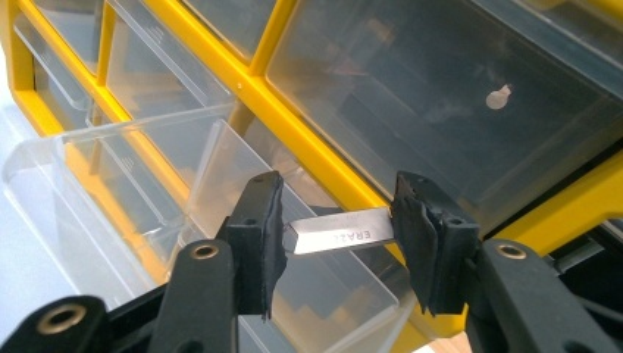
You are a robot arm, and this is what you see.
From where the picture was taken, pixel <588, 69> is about 3.1 in away.
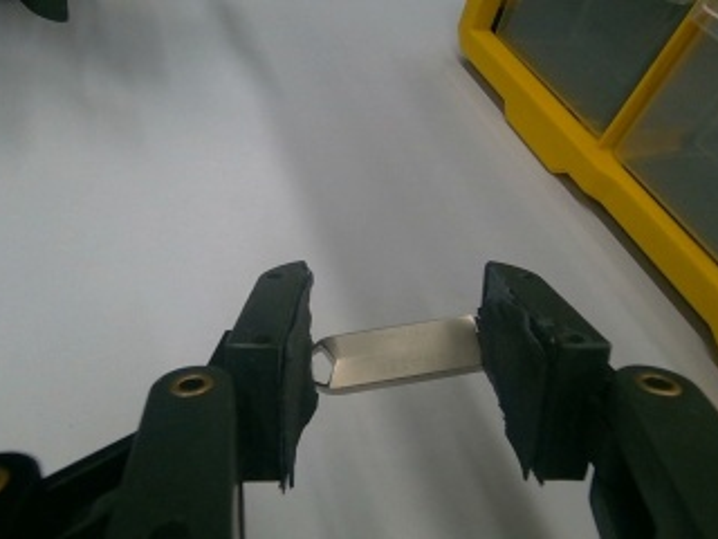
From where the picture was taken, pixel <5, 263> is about 6.8 in away.
